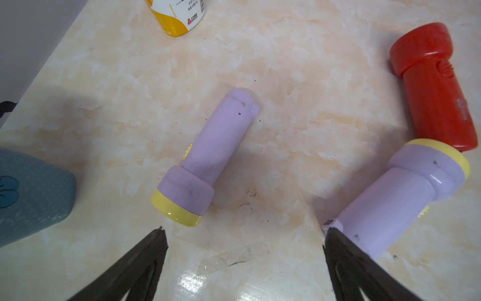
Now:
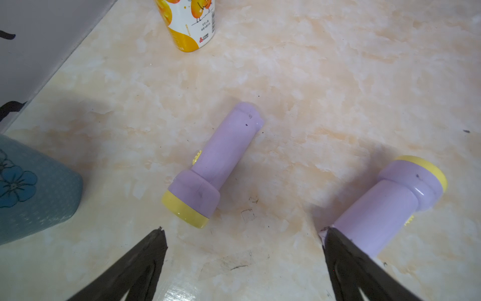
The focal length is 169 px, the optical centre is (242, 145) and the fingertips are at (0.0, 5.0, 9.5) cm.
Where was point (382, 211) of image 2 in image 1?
[392, 203]
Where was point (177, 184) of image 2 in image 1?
[166, 182]
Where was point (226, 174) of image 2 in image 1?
[219, 168]
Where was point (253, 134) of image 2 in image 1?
[248, 123]
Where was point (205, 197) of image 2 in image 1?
[196, 195]
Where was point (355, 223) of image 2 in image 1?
[361, 217]
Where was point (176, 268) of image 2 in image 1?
[173, 265]
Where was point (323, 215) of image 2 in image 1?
[327, 207]
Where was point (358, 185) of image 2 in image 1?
[366, 173]
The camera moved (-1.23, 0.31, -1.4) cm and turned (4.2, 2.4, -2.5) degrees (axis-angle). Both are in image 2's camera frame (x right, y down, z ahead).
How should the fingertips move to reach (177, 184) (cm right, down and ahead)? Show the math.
Same point in image 1: (166, 182)
Lens distortion: small
Corrected for the turn = (166, 182) rotated by (-4.2, -2.4, 2.5) degrees = (154, 192)
Shift in x = 154 − 177 = -23 px
Pixels from centre = 154 − 242 = -88 px
Depth = (focal length × move right − pixels from centre × move ahead) ÷ shift = (169 × (-1.23) − (-88) × (-1.4)) ÷ (-23) = (-207.87 − 123.2) ÷ (-23) = -331.07 ÷ (-23) = 14.4 cm
Right of the camera = (x − centre x) × depth ÷ focal length = (177 − 242) × 14.4 ÷ 169 = -5.5 cm
Down from the camera = (y − centre y) × depth ÷ focal length = (184 − 145) × 14.4 ÷ 169 = 3.3 cm
Offset = (right, down, depth) − fingertips = (-5.5, 3.3, 14.4) − (0.0, 5.0, 9.5) = (-5.5, -1.7, 4.9) cm
Is that point where the fingertips would close? no
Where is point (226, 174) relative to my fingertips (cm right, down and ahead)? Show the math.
Same point in image 1: (219, 168)
Lens distortion: small
Corrected for the turn = (219, 168) rotated by (-4.2, -2.4, 2.5) degrees = (210, 180)
Shift in x = 210 − 226 = -16 px
Pixels from centre = 210 − 242 = -32 px
Depth = (focal length × move right − pixels from centre × move ahead) ÷ shift = (169 × (-1.23) − (-32) × (-1.4)) ÷ (-16) = (-207.87 − 44.8) ÷ (-16) = -252.67 ÷ (-16) = 15.8 cm
Right of the camera = (x − centre x) × depth ÷ focal length = (226 − 242) × 15.8 ÷ 169 = -1.5 cm
Down from the camera = (y − centre y) × depth ÷ focal length = (174 − 145) × 15.8 ÷ 169 = 2.7 cm
Offset = (right, down, depth) − fingertips = (-1.5, 2.7, 15.8) − (0.0, 5.0, 9.5) = (-1.5, -2.3, 6.3) cm
Is that point where the fingertips would close? no
